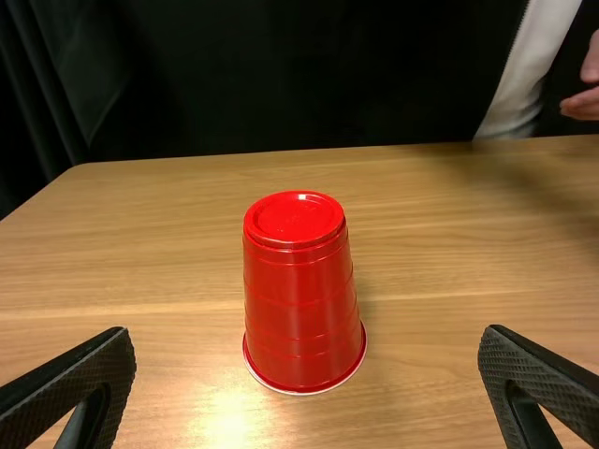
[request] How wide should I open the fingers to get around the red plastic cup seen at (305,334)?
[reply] 7.2 cm.
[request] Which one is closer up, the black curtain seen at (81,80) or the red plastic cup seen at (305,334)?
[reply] The red plastic cup.
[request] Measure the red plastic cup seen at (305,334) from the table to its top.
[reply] 11.2 cm.
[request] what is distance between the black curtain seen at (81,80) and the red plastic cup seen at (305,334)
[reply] 62.7 cm.
